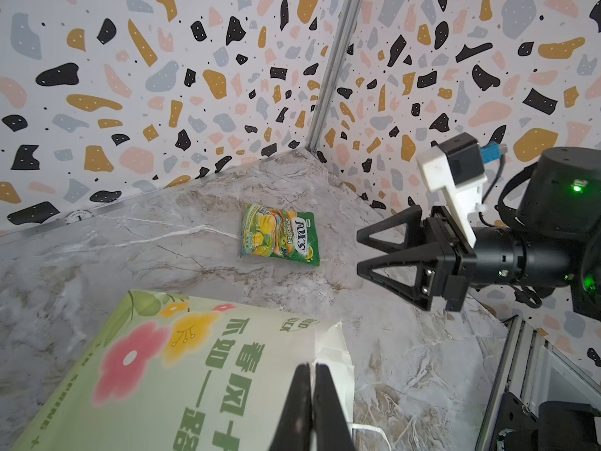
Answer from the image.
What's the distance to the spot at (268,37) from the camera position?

52.8 centimetres

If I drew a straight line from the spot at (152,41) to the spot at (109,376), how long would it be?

43.1 centimetres

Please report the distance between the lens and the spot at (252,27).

49.6 centimetres

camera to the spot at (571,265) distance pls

21.9 centimetres

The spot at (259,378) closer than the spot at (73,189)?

yes

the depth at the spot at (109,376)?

21.4 centimetres

